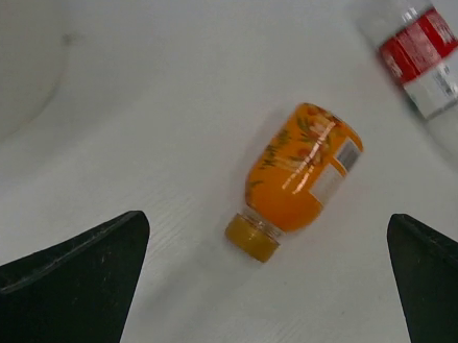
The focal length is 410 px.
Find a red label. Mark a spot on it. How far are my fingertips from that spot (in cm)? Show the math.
Where the fingertips would meet: pixel (267, 221), depth ≈ 14.9 cm
Red label: pixel (423, 44), depth ≈ 34.0 cm
Forward = object depth − fingertip depth = 34.0 − 14.9 = 19.1 cm
Right of the fingertips ≈ 12.3 cm
Down from the fingertips ≈ -12.7 cm
Total distance = √(forward² + right² + down²) = √(19.1² + 12.3² + (-12.7)²) = 26.0 cm
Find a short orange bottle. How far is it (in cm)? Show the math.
Pixel: (315, 148)
Edge pixels: (244, 249), (336, 118)
Apparent size = √((336 − 244)² + (249 − 118)²) = 160 px
Real size ≈ 10.8 cm
Depth = focal length × real size ÷ apparent size = 410 × 10.8 ÷ 160 = 27.7 cm
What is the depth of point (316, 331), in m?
0.310
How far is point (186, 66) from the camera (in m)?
0.337
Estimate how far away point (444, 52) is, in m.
0.340
